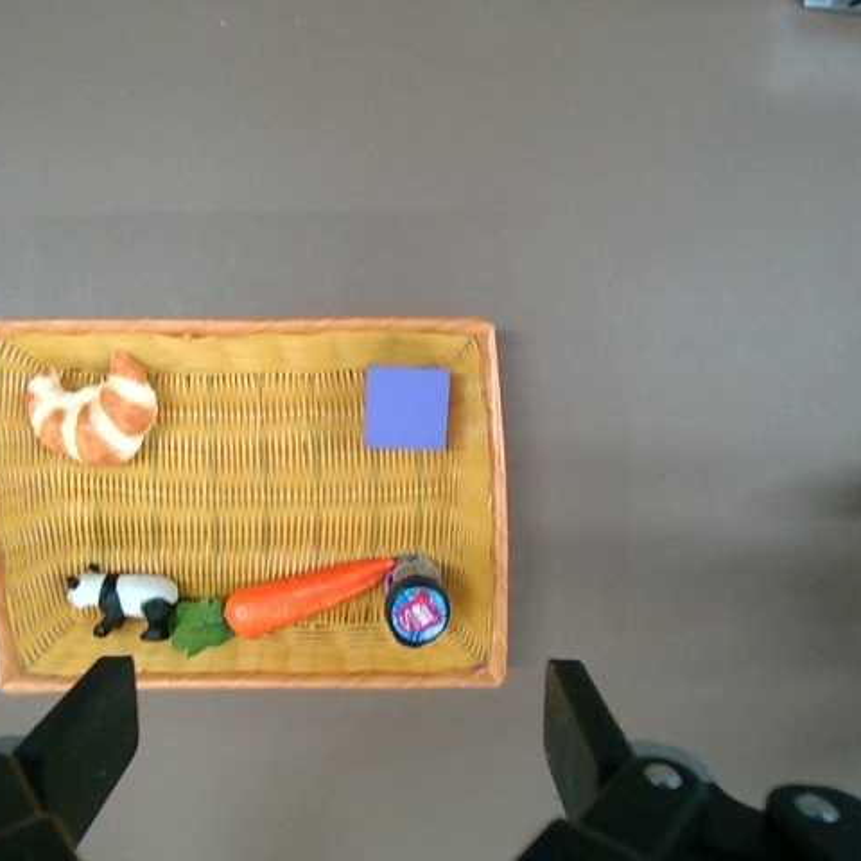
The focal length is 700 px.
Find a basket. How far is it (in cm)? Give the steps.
Position in the image: (253, 483)
Opposite edges: (236, 321), (240, 685)
Size in the image = √((240 - 236)² + (685 - 321)²) = 364 px
Actual size ≈ 27.7 cm
Distance = focal length · actual size / size in the image = 700 · 27.7 / 364 = 53.3 cm
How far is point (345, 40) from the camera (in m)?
0.566
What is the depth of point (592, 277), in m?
0.584
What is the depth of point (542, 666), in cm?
60.7
